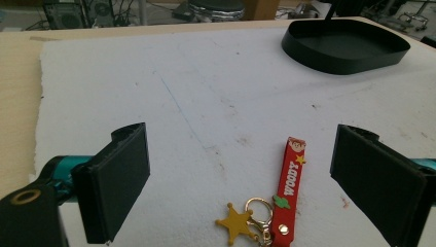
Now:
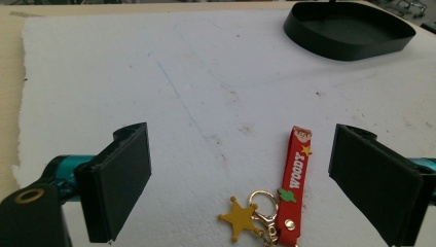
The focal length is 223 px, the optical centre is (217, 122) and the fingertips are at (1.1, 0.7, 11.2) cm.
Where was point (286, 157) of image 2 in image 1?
[281, 166]
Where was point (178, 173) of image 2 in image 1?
[179, 181]
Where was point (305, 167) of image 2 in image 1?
[299, 175]
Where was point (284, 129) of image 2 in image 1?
[280, 140]
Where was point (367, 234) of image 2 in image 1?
[360, 239]
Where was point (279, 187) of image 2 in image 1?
[274, 195]
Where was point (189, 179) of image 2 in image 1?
[189, 187]
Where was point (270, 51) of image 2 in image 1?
[268, 67]
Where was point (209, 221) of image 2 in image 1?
[207, 226]
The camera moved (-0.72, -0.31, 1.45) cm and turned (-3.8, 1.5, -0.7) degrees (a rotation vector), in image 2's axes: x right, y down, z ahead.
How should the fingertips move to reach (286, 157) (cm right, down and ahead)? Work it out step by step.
Same point in image 1: (281, 166)
Lens distortion: small
Without the rotation = (281, 166) rotated by (3.8, -1.5, 0.7) degrees = (274, 151)
Parallax in x = 274 − 286 = -12 px
Pixels from centre = 274 − 217 = 57 px
Depth = (focal length × move right − pixels from centre × move ahead) / parallax = (223 × (-0.72) − 57 × 1.45) / (-12) = (-160.56 − 82.65) / (-12) = -243.21 / (-12) = 20.3 cm
Right of the camera = (x − centre x) × depth / focal length = (286 − 217) × 20.3 / 223 = 6.3 cm
Down from the camera = (y − centre y) × depth / focal length = (157 − 122) × 20.3 / 223 = 3.2 cm
Offset = (right, down, depth) − fingertips = (6.3, 3.2, 20.3) − (1.1, 0.7, 11.2) = (5.2, 2.5, 9.1) cm
Is that point where the fingertips would close? no
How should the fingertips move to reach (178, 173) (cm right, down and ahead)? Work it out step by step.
Same point in image 1: (179, 181)
Lens distortion: small
Without the rotation = (179, 181) rotated by (3.8, -1.5, 0.7) degrees = (173, 165)
Parallax in y = 165 − 173 = -8 px, too small to triangulate
Depth by eye ≈ 17.4 cm
Right of the camera = (x − centre x) × depth / focal length = (178 − 217) × 17.4 / 223 = -3.0 cm
Down from the camera = (y − centre y) × depth / focal length = (173 − 122) × 17.4 / 223 = 4.0 cm
Offset = (right, down, depth) − fingertips = (-3.0, 4.0, 17.4) − (1.1, 0.7, 11.2) = (-4.1, 3.3, 6.2) cm
Is that point where the fingertips would close? no
